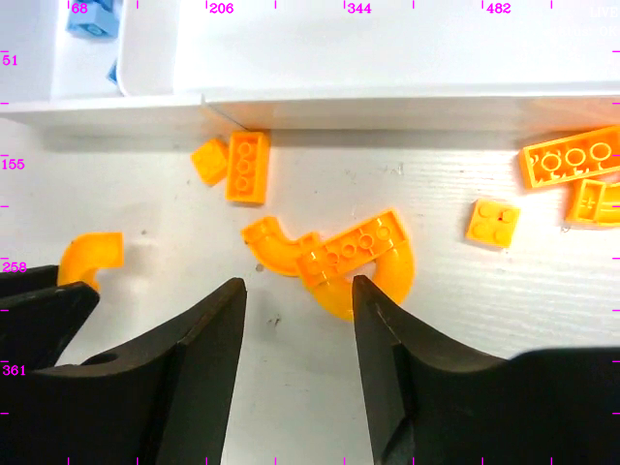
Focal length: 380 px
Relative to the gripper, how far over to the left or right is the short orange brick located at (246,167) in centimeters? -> left 2.5
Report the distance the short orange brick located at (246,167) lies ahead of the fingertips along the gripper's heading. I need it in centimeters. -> 5.9
